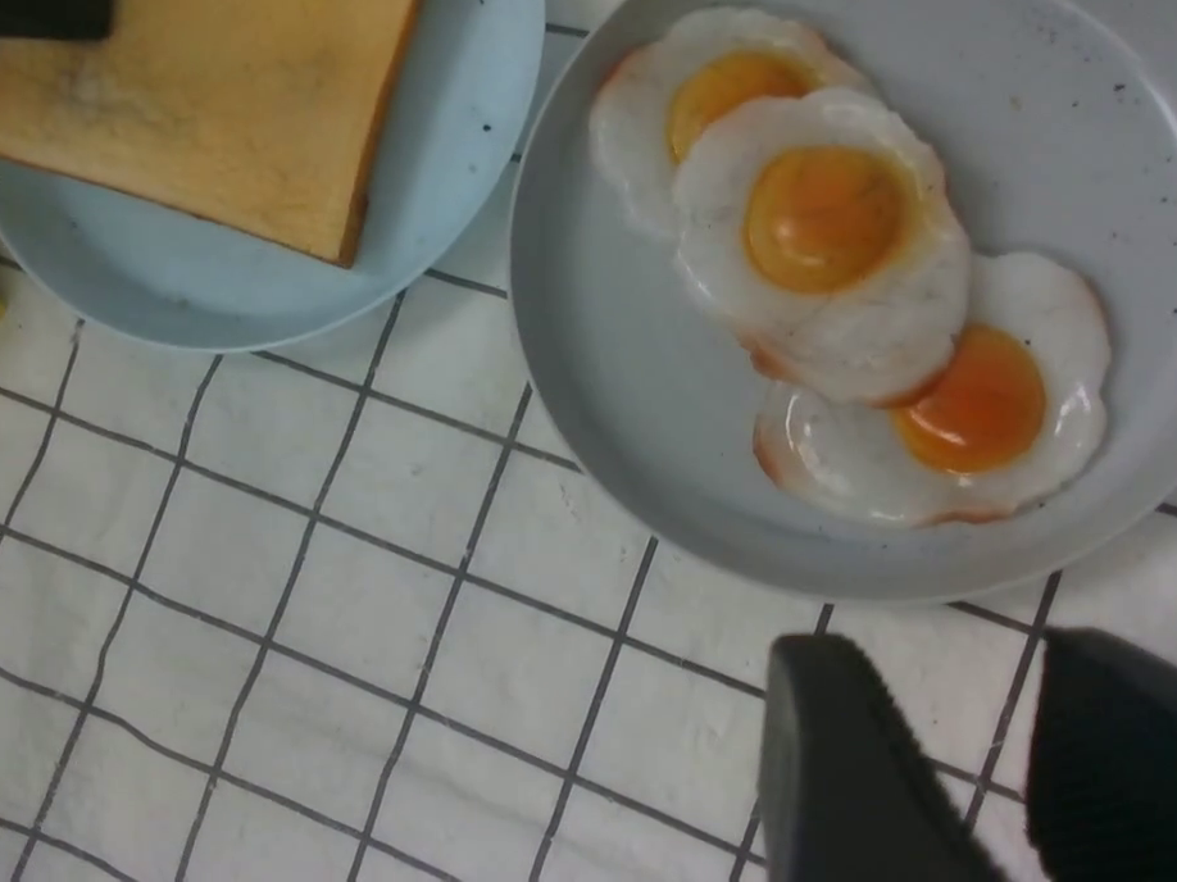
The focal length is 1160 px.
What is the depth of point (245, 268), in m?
0.358
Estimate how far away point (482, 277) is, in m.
0.340
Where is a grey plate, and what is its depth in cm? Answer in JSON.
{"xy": [1051, 66], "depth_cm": 30.7}
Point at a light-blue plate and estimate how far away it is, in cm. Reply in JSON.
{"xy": [163, 274], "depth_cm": 36.6}
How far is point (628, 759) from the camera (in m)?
0.313
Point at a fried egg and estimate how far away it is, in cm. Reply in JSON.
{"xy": [954, 457], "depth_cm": 29.5}
